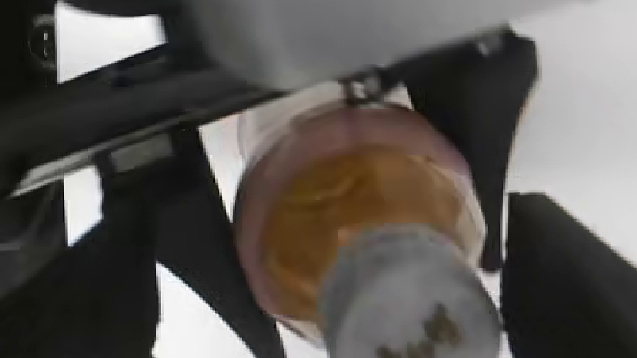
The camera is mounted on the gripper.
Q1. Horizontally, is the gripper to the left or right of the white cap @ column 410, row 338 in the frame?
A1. left

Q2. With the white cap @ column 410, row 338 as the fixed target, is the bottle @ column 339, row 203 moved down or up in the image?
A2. down

